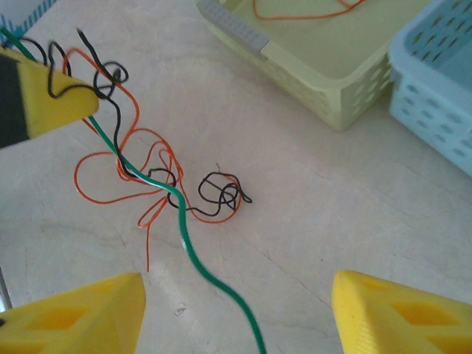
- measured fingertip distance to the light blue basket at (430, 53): 8.3in
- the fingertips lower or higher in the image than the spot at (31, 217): lower
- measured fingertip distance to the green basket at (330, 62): 9.4in
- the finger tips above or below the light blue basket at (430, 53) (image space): below
